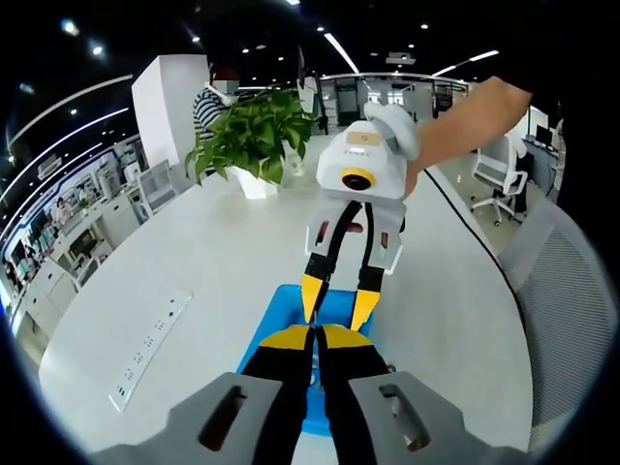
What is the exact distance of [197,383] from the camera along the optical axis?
0.612 feet

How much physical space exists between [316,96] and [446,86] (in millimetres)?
5019

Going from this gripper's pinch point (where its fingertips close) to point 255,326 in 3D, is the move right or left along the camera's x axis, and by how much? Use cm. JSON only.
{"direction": "left", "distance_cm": 8.8}

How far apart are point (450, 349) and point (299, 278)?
0.848ft

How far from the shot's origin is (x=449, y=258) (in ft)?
1.03

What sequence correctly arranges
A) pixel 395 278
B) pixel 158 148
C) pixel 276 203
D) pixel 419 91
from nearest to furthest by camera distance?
1. pixel 395 278
2. pixel 276 203
3. pixel 158 148
4. pixel 419 91

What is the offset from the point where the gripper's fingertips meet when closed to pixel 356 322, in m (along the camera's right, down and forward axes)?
(0.035, 0.020, 0.052)

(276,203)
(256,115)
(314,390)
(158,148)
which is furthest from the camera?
(158,148)

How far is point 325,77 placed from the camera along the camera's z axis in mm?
4609

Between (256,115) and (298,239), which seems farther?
(256,115)

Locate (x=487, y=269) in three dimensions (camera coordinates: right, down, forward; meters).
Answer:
(0.313, 0.066, 0.267)

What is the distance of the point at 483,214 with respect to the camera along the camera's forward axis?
5.176 feet

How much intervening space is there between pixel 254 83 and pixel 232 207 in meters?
5.36

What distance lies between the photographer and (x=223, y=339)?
248 millimetres

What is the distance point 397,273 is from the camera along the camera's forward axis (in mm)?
311

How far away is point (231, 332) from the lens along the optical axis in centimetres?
25.9

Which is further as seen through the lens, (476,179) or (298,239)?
(476,179)

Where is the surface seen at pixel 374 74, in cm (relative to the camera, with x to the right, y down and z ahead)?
(166.0, -437.7, 419.9)

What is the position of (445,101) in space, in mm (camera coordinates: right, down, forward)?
(3545, -3573, 3826)

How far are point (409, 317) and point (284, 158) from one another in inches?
19.28

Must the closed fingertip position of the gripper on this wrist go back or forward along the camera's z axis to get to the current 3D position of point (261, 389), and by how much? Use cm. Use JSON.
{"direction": "back", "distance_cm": 6.7}

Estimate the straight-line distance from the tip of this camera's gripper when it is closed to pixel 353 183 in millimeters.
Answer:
107

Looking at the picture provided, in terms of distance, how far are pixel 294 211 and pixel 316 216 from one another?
0.34 m

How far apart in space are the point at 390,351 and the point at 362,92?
20.502 feet

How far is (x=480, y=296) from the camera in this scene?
23.1 centimetres

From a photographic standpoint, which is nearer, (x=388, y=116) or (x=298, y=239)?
(x=388, y=116)

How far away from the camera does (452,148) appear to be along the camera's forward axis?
0.20 m
